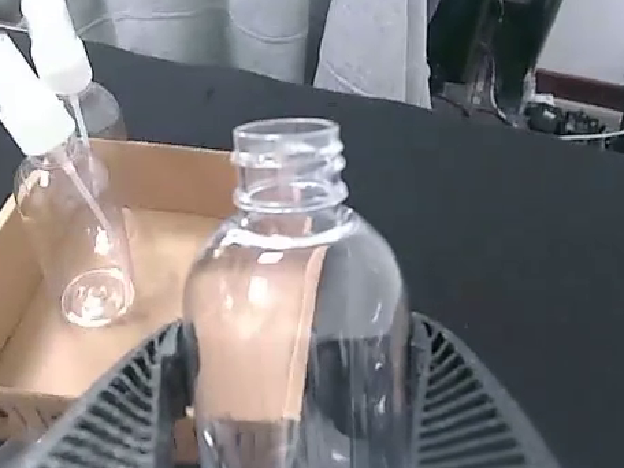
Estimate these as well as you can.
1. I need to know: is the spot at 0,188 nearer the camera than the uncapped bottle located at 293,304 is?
No.
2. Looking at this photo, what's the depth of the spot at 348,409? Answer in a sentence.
I'd estimate 11.0 cm.
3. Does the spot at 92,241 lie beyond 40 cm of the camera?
No.
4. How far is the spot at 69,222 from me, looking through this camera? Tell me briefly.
24.7 cm or so.
